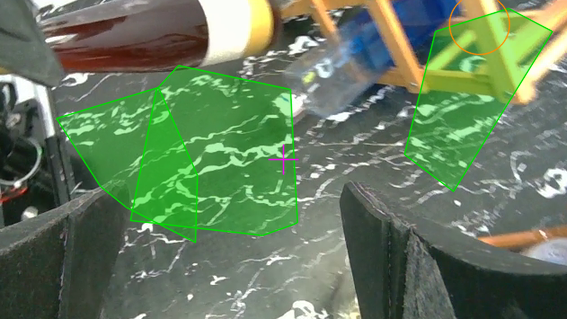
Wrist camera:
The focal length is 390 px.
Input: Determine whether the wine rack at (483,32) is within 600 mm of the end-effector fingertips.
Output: yes
